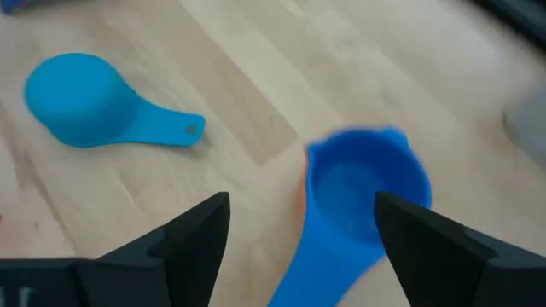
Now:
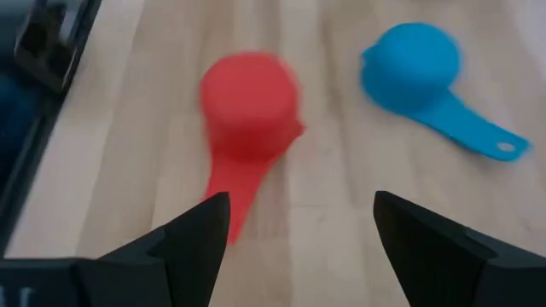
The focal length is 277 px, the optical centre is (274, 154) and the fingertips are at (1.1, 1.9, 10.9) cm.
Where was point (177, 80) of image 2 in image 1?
out of view
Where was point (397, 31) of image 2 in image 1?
[35, 76]
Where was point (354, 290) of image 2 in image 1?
out of view
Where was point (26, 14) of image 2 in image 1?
out of view
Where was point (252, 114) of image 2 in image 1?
out of view
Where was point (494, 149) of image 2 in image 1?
[184, 136]
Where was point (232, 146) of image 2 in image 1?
out of view
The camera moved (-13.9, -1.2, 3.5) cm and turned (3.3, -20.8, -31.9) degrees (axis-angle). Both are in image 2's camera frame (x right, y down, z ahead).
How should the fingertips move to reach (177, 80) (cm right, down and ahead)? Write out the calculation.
In image 1: out of view, so can't triangulate
Estimated depth ≈ 23.8 cm
Right of the camera = (x - centre x) × depth / focal length = (177 - 274) × 23.8 / 277 = -8.3 cm
Down from the camera = (y - centre y) × depth / focal length = (80 - 154) × 23.8 / 277 = -6.4 cm
From the fingertips = (right, down, depth) - fingertips = (-8.3, -6.4, 23.8) - (1.1, 1.9, 10.9) = (-9.4, -8.3, 12.9) cm
Between the fingers? no
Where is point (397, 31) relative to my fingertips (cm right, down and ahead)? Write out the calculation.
In image 1: (35, 76)
Lens distortion: small
Without the rotation = (35, 76) rotated by (-3.3, 20.8, 31.9) degrees = (227, 35)
Shift in x = 227 - 397 = -170 px
Pixels from centre = 227 - 274 = -47 px
Depth = (focal length × move right - pixels from centre × move ahead) / shift = (277 × (-13.9) - (-47) × 3.5) / (-170) = (-3850.3 - (-164.5)) / (-170) = -3685.8 / (-170) = 21.7 cm
Right of the camera ≈ 9.8 cm
Down from the camera ≈ -9.8 cm
From the fingertips = (right, down, depth) - fingertips = (9.8, -9.8, 21.7) - (1.1, 1.9, 10.9) = (8.7, -11.7, 10.8) cm
Between the fingers? no
